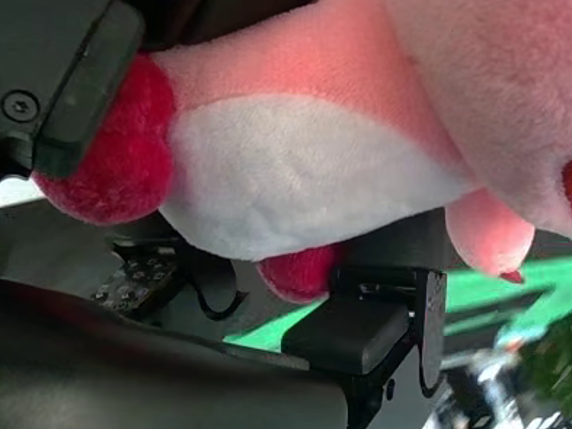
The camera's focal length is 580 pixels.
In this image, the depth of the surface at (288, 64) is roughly 87 millimetres.
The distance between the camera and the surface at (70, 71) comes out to 74 millimetres.
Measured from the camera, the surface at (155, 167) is 87 millimetres away.
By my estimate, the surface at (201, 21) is 88 millimetres from the camera.
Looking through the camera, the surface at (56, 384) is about 59 millimetres away.
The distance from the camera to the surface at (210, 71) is 88 millimetres.
